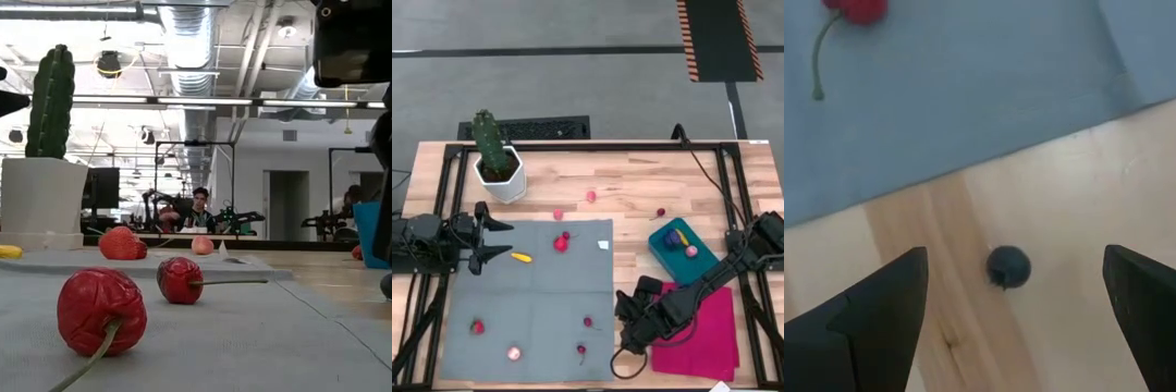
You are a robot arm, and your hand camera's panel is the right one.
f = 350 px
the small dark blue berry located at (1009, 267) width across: 16 millimetres
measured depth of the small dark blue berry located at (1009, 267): 119 millimetres
